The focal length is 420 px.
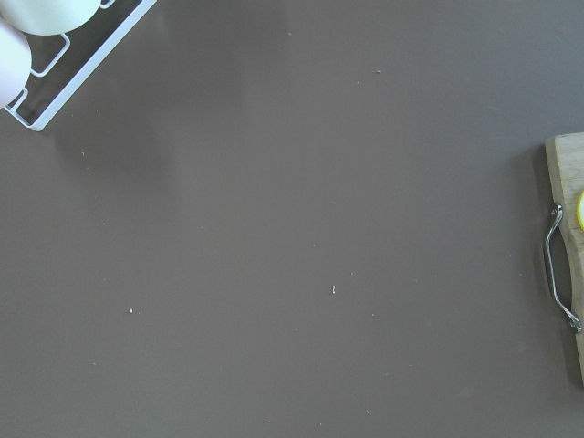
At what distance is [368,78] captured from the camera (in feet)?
1.31

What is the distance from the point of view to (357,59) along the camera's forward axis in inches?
15.71

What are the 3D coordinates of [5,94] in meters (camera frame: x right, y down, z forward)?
(-0.211, -0.093, 0.310)

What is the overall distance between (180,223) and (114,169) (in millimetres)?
80

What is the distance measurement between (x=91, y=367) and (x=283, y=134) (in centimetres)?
27.8

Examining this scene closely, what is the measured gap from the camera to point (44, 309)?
39.3 centimetres

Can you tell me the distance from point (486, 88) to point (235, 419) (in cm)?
38.5

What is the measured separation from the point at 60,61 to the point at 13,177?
0.12 metres

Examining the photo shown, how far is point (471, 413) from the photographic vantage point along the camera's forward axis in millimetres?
385

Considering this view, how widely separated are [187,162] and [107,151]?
3.01 inches

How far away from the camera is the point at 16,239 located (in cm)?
39.5

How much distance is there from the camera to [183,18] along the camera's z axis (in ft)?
1.32

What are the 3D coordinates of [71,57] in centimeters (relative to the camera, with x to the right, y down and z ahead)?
(-20.9, -15.5, 40.1)

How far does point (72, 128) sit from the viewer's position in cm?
39.9

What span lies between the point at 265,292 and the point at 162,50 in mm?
247

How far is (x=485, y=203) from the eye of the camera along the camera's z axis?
0.39 metres

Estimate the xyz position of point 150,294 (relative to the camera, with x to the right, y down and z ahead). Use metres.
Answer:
(-0.131, 0.067, 0.392)

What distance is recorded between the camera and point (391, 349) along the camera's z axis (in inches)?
15.29
